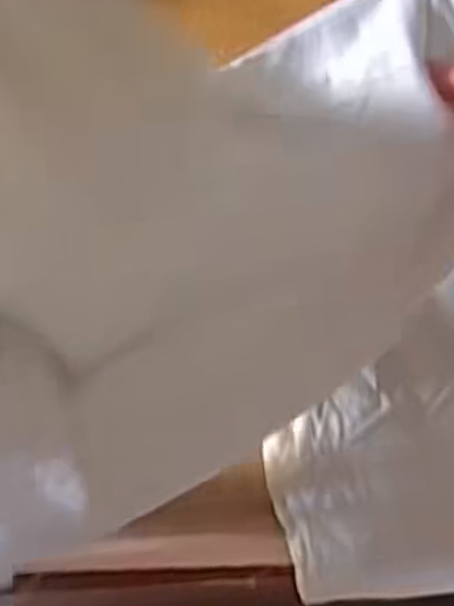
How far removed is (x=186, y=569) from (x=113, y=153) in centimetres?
35.1

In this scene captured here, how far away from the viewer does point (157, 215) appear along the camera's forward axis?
34.7cm

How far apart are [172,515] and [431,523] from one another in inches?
6.17

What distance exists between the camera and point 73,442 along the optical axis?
0.347 m

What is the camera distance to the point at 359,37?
402 millimetres

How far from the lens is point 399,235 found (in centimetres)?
38.9

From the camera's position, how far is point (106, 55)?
31.6 cm

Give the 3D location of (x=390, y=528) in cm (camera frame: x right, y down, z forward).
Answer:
(9.3, 12.5, 55.4)

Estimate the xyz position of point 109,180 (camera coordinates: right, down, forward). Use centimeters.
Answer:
(-4.2, -4.4, 32.8)

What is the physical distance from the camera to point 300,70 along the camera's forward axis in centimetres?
40.4

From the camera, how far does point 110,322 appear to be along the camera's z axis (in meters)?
0.360

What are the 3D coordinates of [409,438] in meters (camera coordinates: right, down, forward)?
(0.108, 0.078, 0.574)

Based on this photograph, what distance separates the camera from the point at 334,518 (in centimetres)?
54.0

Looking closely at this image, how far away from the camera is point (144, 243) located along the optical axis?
348 mm
